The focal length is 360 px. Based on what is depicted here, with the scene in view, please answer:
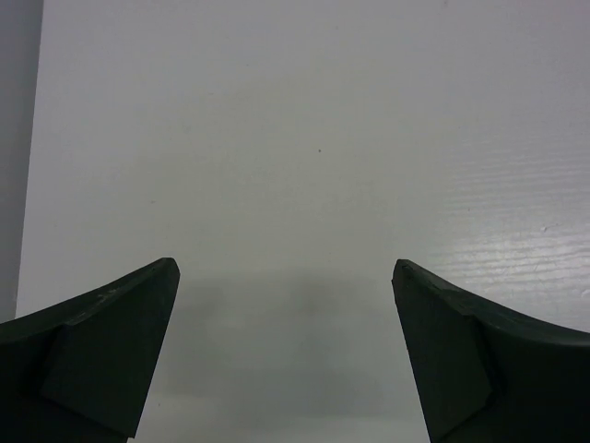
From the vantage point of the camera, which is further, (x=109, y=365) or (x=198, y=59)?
(x=198, y=59)

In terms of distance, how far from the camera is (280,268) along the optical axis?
0.24m

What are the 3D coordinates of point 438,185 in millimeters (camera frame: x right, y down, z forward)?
(86, -25, 221)

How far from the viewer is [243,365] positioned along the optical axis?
233 mm

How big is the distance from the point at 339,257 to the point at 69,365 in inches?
6.60

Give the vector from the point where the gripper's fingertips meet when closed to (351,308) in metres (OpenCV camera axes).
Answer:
(0.039, 0.034, 0.072)

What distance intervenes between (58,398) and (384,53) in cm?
25.3

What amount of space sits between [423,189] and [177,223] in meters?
0.17

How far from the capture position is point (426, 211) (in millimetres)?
220

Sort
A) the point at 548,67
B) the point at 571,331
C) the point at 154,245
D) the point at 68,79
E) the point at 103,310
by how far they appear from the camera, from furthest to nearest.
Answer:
the point at 68,79
the point at 154,245
the point at 548,67
the point at 103,310
the point at 571,331

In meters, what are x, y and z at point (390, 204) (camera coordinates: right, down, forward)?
(0.058, -0.014, 0.226)

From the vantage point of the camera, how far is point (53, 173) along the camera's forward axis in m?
0.30

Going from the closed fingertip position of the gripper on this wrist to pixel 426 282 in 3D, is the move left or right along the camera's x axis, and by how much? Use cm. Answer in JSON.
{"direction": "right", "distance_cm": 4.6}

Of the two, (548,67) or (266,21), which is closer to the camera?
(548,67)

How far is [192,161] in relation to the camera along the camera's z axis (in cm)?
26.9

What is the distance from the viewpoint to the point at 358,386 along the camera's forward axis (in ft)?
0.70

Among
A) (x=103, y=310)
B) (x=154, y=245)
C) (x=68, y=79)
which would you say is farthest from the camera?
(x=68, y=79)

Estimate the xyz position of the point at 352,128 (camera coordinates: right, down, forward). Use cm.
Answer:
(3.7, -6.5, 24.1)

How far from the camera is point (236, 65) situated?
0.27 meters

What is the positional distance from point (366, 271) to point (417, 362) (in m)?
0.10

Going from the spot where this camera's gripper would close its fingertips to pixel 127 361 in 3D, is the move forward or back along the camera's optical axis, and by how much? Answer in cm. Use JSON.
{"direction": "back", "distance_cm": 4.1}

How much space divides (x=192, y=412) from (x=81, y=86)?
0.28 m

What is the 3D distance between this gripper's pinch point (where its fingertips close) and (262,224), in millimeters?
100

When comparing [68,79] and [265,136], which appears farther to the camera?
[68,79]

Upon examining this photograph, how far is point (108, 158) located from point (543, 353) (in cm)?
31.2

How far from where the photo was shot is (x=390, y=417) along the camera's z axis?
0.21 m

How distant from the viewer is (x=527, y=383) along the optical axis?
0.205 ft
